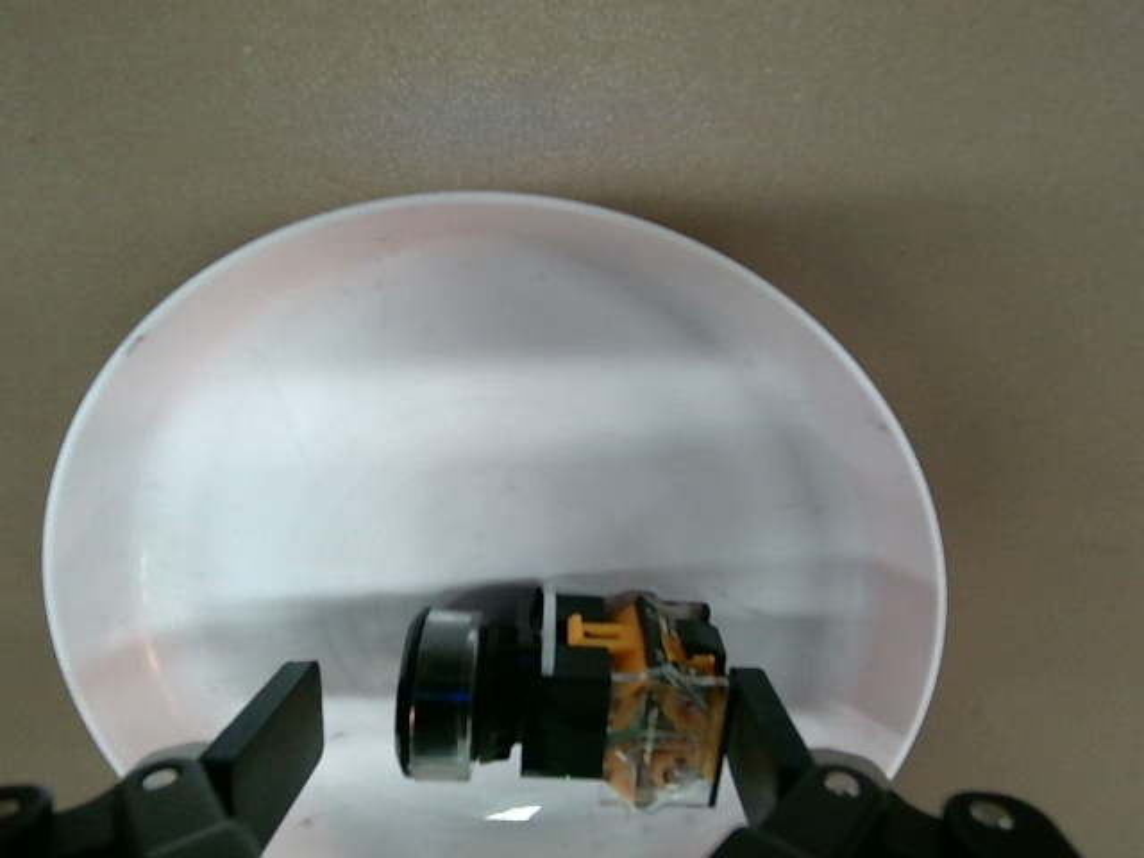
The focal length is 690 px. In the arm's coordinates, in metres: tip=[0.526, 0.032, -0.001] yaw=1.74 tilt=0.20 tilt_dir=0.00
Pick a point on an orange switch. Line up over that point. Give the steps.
Orange switch: at (572, 698)
Spot straight below the gripper: (530, 683)
Error right in the image ≈ 0.011 m
Error up in the image ≈ 0.015 m (measured parallel to the ground, though from here the point appears below the landing spot)
Image right, in the arm's axes = (cos(yaw), sin(yaw)) = (cos(1.74), sin(1.74)) = (-0.168, 0.986)
Image up, in the arm's axes = (-sin(yaw), cos(yaw)) = (-0.986, -0.168)
Move = error right × image right + error up × image up = 0.011 × (-0.168, 0.986) + 0.015 × (-0.986, -0.168) = (-0.017, 0.008) m
Goal = tip + move = (0.526, 0.032) + (-0.017, 0.008) = (0.509, 0.040) m
Distance to move = √((-0.017)² + 0.008²) = 0.019 m
Lined up before the move (within 0.02 m)? 0.019 < 0.02, so yes
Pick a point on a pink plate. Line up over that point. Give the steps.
Pink plate: at (483, 392)
Spot straight below the gripper: (530, 683)
Error right in the image ≈ -0.007 m
Error up in the image ≈ 0.070 m
Image right, in the arm's axes = (cos(yaw), sin(yaw)) = (cos(1.74), sin(1.74)) = (-0.168, 0.986)
Image up, in the arm's axes = (-sin(yaw), cos(yaw)) = (-0.986, -0.168)
Move = error right × image right + error up × image up = -0.007 × (-0.168, 0.986) + 0.070 × (-0.986, -0.168) = (-0.068, -0.019) m
Goal = tip + move = (0.526, 0.032) + (-0.068, -0.019) = (0.458, 0.013) m
Distance to move = √((-0.068)² + (-0.019)²) = 0.071 m
Lined up before the move (within 0.02 m)? 0.071 ≥ 0.02, so no
